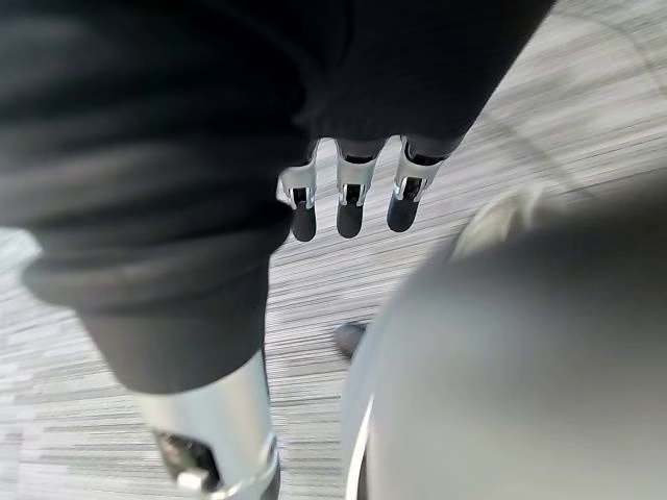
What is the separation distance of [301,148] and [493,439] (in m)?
0.13

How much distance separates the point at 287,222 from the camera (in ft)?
0.21

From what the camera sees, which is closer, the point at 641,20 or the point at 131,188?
the point at 131,188

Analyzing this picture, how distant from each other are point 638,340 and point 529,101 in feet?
2.03

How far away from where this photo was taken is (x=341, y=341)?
2.015 feet

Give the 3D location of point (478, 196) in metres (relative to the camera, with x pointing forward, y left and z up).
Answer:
(0.577, -0.280, 0.124)

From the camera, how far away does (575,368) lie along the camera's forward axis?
0.402 feet

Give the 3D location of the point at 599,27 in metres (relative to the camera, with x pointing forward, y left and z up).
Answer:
(0.556, -0.499, 0.432)

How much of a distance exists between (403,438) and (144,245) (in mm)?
139

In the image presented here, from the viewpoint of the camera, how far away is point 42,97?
40 millimetres

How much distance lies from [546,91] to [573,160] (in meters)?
0.15

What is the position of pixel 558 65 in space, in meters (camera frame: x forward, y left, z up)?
(0.571, -0.426, 0.366)

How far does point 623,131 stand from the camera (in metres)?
0.51

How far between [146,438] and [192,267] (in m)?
0.95

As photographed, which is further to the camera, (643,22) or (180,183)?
(643,22)

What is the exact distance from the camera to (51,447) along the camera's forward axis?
948mm

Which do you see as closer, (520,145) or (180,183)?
(180,183)

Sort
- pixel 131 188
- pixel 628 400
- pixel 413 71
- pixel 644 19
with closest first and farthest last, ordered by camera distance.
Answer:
1. pixel 131 188
2. pixel 413 71
3. pixel 628 400
4. pixel 644 19

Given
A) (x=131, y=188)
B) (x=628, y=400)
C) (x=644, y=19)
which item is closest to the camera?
(x=131, y=188)

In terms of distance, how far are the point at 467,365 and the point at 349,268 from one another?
51.0 cm

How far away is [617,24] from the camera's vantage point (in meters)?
0.55

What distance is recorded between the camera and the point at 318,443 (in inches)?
23.50

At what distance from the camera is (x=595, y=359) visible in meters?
0.12
